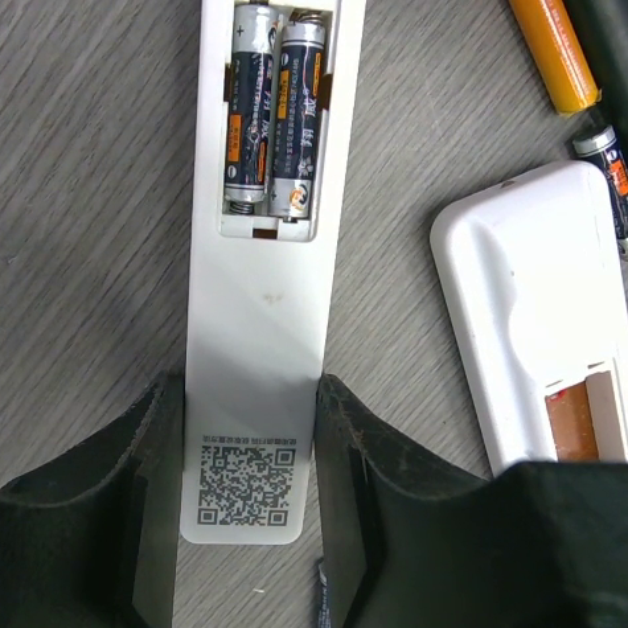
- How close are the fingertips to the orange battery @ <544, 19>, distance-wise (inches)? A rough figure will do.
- approx. 5 inches
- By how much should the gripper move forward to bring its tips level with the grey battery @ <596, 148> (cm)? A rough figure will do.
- approx. 4 centimeters
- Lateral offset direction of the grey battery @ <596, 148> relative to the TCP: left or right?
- right
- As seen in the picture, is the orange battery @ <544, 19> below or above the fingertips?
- above
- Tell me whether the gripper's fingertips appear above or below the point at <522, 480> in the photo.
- above
